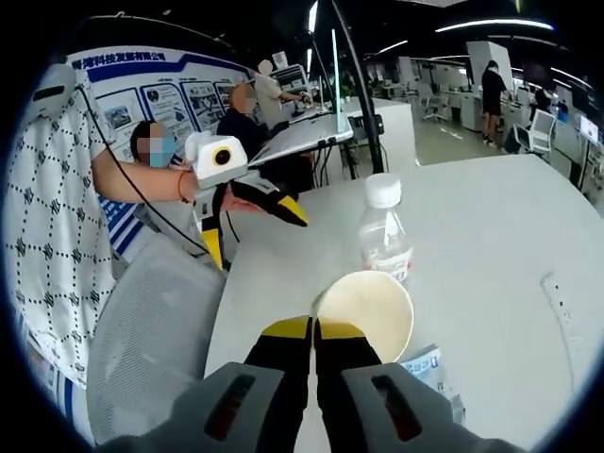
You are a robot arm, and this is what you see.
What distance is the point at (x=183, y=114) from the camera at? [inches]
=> 66.7 inches
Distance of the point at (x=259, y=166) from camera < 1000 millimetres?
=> Yes
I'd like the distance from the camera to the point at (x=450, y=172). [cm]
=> 44.1 centimetres
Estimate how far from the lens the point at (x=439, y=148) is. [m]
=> 2.252 metres
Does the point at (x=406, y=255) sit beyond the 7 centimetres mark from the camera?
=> Yes
